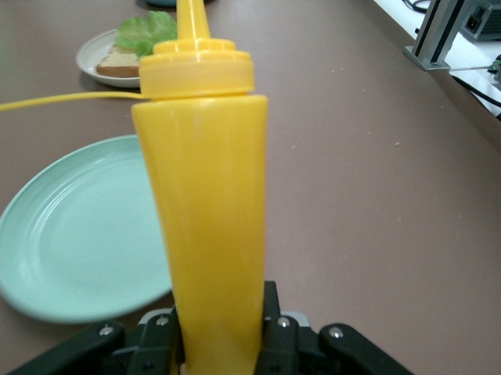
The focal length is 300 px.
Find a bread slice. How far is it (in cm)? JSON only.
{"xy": [120, 62], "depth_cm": 46.5}
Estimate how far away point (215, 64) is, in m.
0.077
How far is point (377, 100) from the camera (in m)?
0.427
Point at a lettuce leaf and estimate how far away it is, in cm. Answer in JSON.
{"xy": [139, 34], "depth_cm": 49.4}
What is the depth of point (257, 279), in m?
0.108
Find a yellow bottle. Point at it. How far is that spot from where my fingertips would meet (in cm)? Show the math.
Where the fingertips would meet: at (232, 298), depth ≈ 16.4 cm
Yellow bottle: at (200, 128), depth ≈ 7.8 cm
Ahead = object depth − fingertip depth = 7.8 − 16.4 = -8.6 cm
Right of the fingertips ≈ -0.2 cm
Down from the fingertips ≈ -7.5 cm
Straight-line distance = √(ahead² + right² + down²) = √((-8.6)² + (-0.2)² + (-7.5)²) = 11.4 cm
